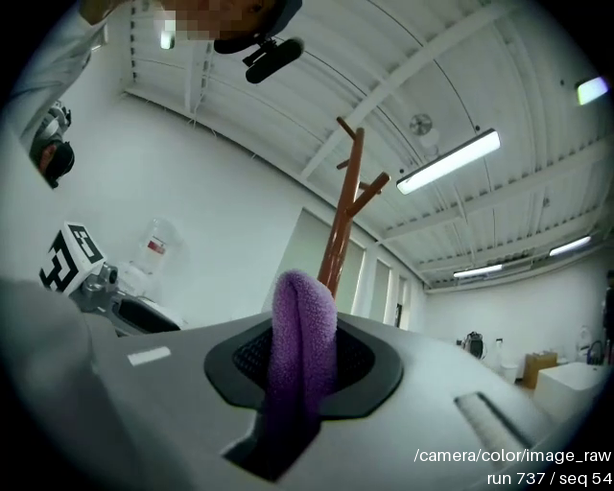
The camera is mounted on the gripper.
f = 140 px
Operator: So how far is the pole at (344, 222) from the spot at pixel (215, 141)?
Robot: Around 2.27 m.
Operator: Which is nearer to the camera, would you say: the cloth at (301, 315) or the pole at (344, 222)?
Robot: The cloth, by the look of it.
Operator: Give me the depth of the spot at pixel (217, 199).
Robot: It's about 1.41 m away.
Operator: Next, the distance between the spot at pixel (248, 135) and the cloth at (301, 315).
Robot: Looks like 2.24 m.
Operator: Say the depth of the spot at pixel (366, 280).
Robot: 2.29 m, roughly.
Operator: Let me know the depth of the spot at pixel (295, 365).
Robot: The depth is 0.06 m.
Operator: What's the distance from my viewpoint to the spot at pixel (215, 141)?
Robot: That's 1.54 m.
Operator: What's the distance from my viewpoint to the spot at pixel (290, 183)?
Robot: Its depth is about 1.99 m.
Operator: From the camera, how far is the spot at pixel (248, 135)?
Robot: Around 1.60 m.
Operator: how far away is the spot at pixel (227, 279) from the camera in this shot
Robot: 1.29 m or so.
